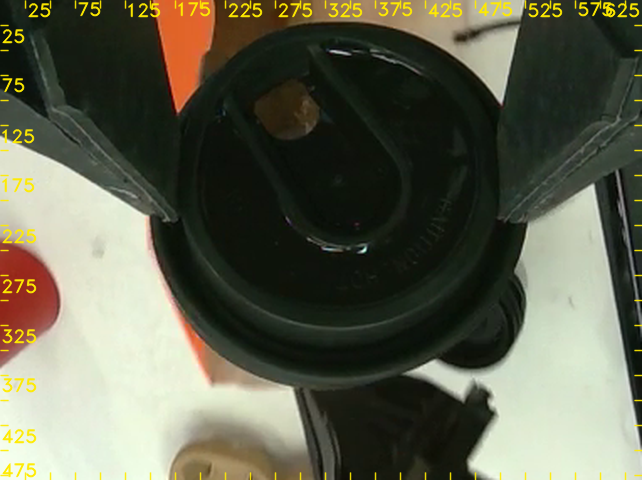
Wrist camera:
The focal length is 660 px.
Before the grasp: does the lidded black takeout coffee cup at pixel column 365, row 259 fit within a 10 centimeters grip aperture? yes
